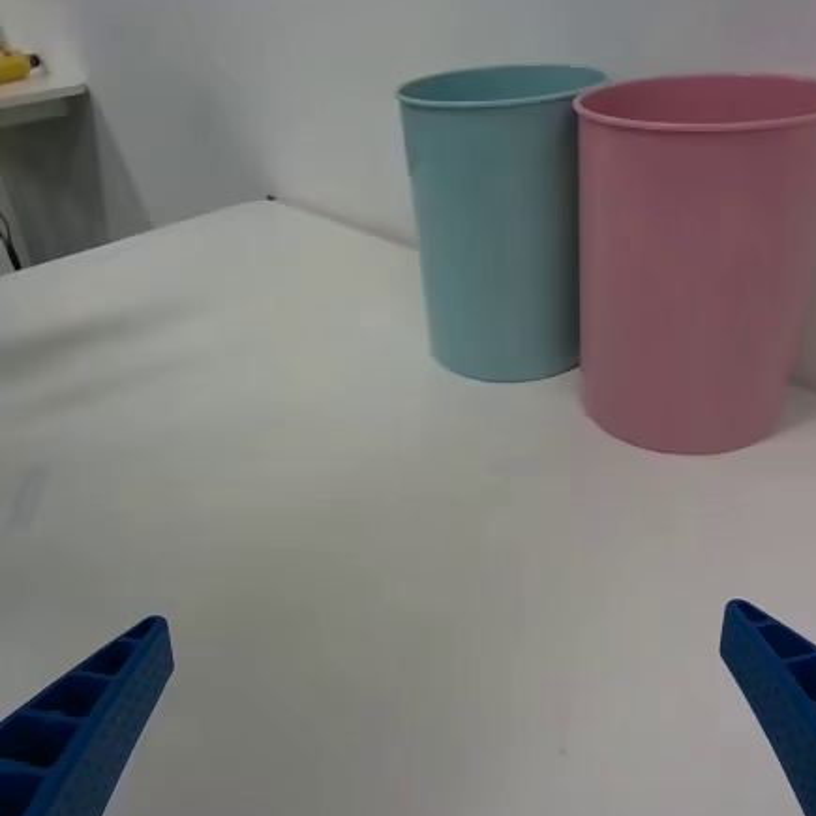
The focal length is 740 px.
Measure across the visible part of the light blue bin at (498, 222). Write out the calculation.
Actual size ≈ 26.8 cm
Edge pixels: (500, 66), (500, 381)
Apparent size = 381 - 66 = 315 px
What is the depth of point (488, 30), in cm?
67.5
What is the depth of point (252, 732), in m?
0.36
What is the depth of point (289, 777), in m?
0.34
